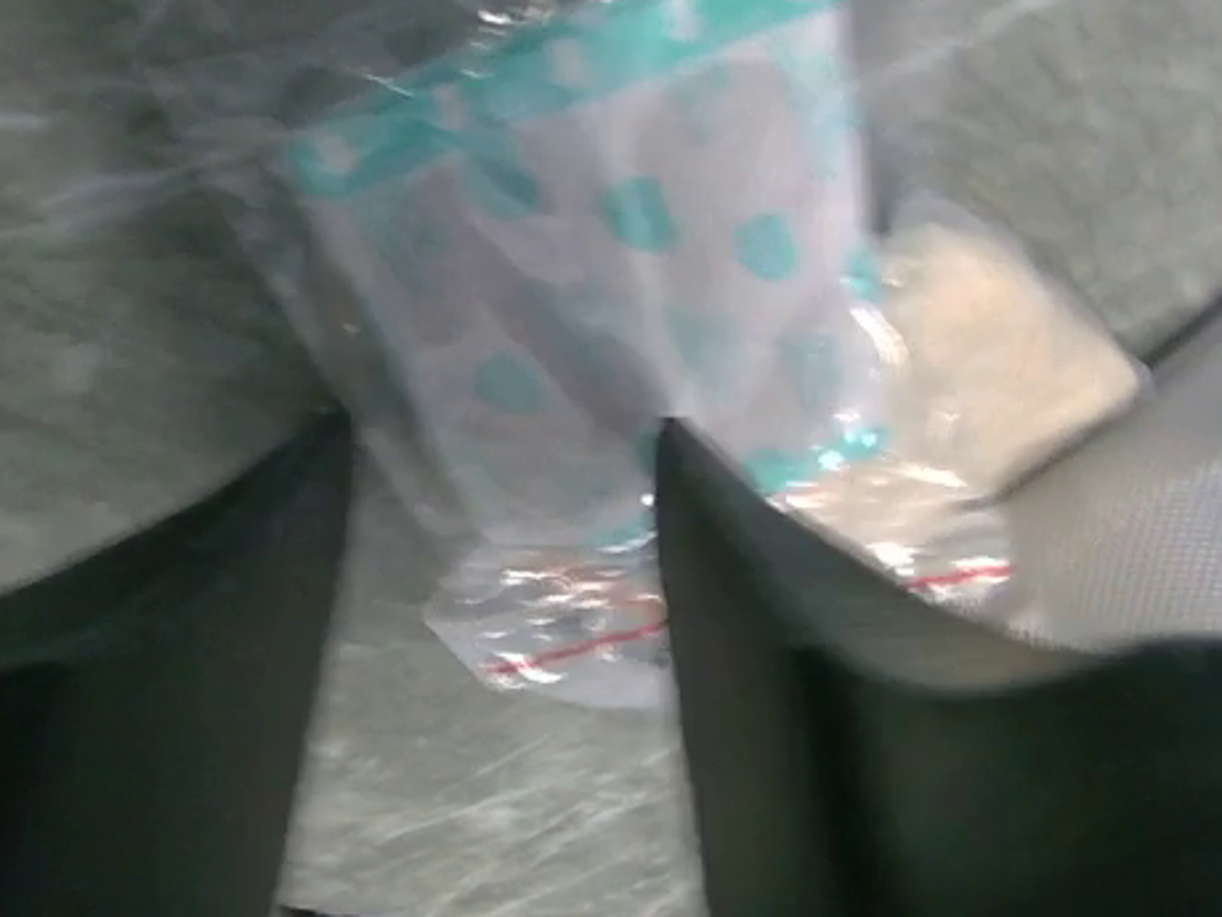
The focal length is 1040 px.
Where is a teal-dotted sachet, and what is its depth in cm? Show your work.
Location: (591, 221)
Opposite edges: (389, 360), (859, 176)
Span in the image = √((859 − 389)² + (360 − 176)²) = 505 px
Real span ≈ 6.5 cm
Depth = focal length × real span / span in the image = 1040 × 6.5 / 505 = 13.4 cm
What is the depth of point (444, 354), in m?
0.14
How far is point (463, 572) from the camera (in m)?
0.18
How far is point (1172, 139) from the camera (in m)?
0.17
